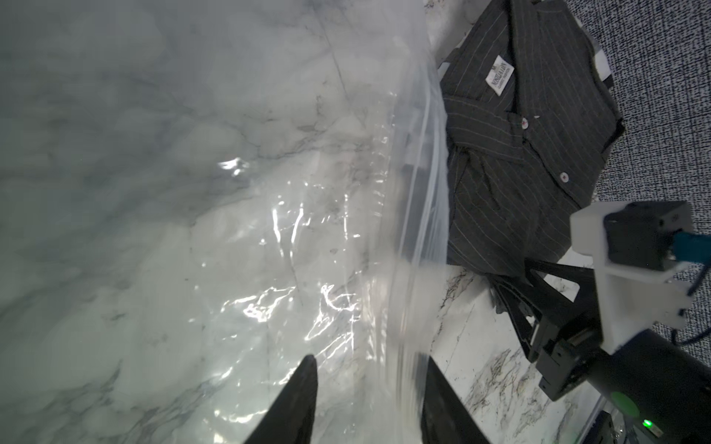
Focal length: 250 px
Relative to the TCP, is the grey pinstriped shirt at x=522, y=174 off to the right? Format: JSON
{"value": true}
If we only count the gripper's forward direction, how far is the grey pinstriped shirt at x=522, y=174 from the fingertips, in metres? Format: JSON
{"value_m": 0.192}
